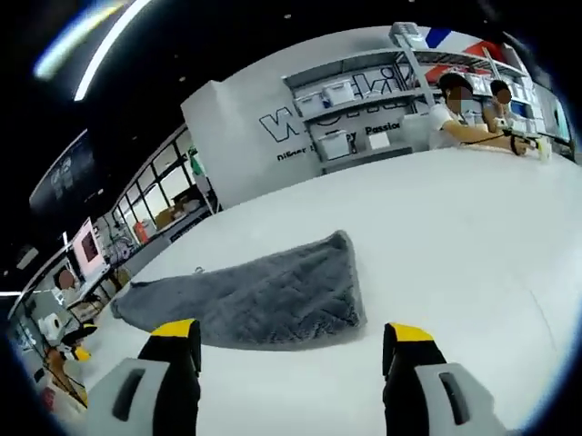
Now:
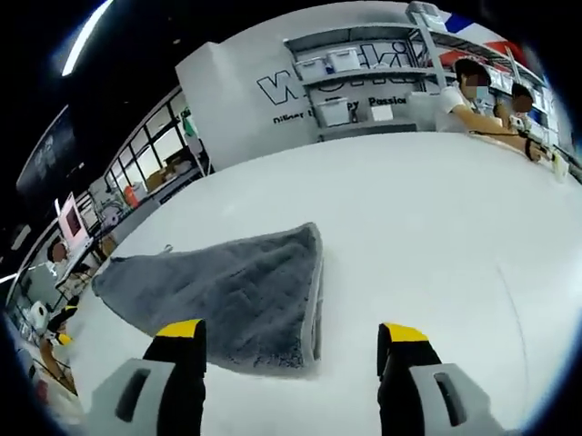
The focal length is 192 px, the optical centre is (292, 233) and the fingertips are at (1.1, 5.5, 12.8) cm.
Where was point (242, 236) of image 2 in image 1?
[278, 251]
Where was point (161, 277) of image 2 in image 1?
[198, 291]
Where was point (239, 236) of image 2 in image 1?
[275, 251]
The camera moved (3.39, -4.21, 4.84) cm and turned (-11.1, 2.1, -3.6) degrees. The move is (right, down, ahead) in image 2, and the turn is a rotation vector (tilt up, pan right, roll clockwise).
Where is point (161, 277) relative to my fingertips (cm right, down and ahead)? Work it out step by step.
In image 1: (198, 291)
Lens distortion: too large to triangulate
Depth: about 24.4 cm
Right of the camera: about -20.5 cm
Down from the camera: about 6.9 cm
From the fingertips = (right, down, depth) - fingertips = (-20.5, 6.9, 24.4) - (1.1, 5.5, 12.8) = (-21.6, 1.4, 11.6) cm
Between the fingers? no
